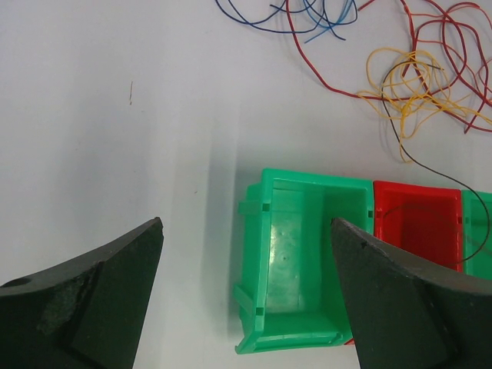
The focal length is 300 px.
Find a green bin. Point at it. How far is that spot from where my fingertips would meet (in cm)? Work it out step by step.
Where the fingertips would meet: at (245, 222), depth ≈ 14.9 cm
Green bin: at (287, 294), depth ≈ 34.5 cm
Ahead = object depth − fingertip depth = 34.5 − 14.9 = 19.6 cm
Right of the fingertips ≈ 4.7 cm
Down from the fingertips ≈ 10.6 cm
Straight-line distance = √(ahead² + right² + down²) = √(19.6² + 4.7² + 10.6²) = 22.8 cm
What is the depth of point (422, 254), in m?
0.367
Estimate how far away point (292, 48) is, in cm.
37.6
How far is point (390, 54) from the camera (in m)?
0.425
